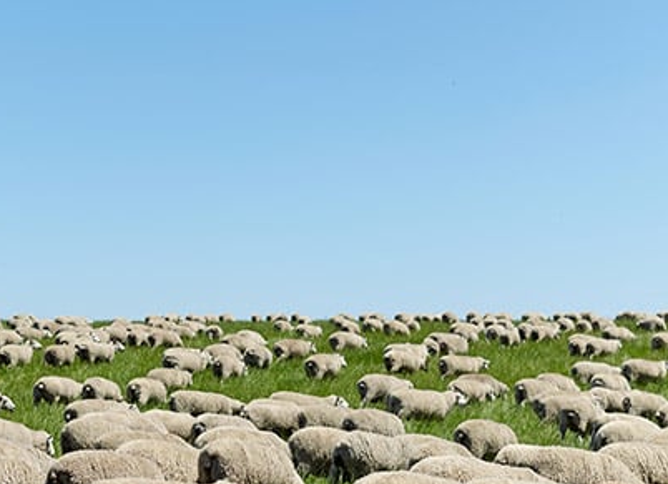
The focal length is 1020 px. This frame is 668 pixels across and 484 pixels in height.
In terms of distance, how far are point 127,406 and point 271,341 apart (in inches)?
660

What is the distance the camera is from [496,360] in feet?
96.8

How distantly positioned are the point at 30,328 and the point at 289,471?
22607mm

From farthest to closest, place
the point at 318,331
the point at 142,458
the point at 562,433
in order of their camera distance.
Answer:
the point at 318,331, the point at 562,433, the point at 142,458

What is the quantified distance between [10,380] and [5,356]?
2.75m

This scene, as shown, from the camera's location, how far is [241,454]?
11.8m

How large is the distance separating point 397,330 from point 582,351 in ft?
22.4

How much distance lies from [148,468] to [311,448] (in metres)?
4.03

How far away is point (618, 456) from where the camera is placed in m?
13.0

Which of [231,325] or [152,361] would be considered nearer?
[152,361]

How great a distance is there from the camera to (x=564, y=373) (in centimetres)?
2774

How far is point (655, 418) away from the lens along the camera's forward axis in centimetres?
2041

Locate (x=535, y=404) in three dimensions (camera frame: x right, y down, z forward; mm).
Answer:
(3847, 3148, 20082)

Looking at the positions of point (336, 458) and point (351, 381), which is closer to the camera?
point (336, 458)

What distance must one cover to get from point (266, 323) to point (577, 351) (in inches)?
527

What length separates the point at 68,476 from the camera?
33.2 feet

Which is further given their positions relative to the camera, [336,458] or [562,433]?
[562,433]

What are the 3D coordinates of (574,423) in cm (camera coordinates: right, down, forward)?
(433, 331, 1904)

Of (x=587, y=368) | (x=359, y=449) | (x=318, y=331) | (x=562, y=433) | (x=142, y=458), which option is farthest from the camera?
(x=318, y=331)

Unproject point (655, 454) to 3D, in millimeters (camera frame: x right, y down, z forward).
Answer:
(3933, 2636, 13009)

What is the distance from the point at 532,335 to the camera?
36665mm

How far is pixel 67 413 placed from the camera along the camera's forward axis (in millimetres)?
16777

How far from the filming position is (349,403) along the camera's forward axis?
71.8 ft
